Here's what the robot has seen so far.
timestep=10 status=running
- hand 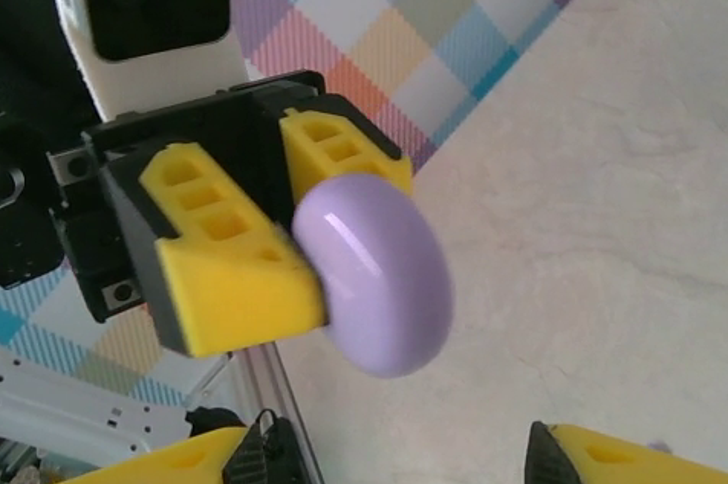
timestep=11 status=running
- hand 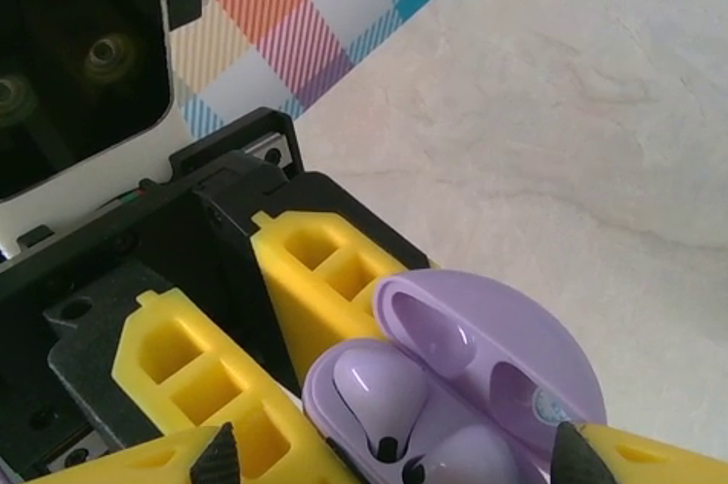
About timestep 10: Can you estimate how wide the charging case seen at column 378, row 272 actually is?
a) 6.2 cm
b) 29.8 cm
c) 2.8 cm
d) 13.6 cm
c)
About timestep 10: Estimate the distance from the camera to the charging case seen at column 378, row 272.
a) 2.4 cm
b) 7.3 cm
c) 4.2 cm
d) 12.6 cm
d)
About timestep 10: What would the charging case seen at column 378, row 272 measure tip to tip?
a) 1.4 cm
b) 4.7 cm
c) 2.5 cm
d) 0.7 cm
b)
